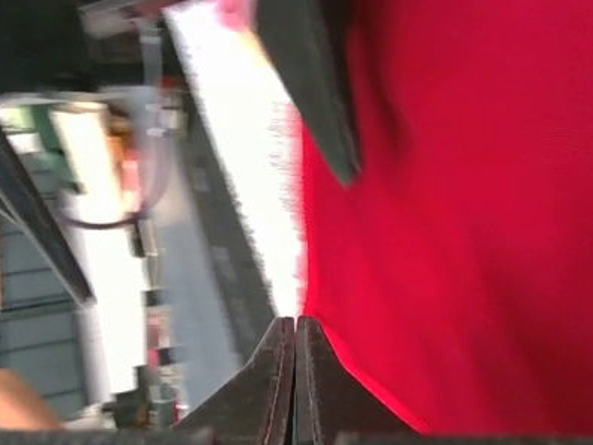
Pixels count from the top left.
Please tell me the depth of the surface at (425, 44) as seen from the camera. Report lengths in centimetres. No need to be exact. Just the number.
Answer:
18
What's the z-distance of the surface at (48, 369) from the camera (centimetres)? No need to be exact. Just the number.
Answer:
231
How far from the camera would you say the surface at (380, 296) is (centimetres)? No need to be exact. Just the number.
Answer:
23
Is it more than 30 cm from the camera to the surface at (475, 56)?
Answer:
no
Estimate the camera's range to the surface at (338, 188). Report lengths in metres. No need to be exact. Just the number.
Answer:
0.25
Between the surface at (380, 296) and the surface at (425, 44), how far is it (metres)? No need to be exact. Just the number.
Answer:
0.10
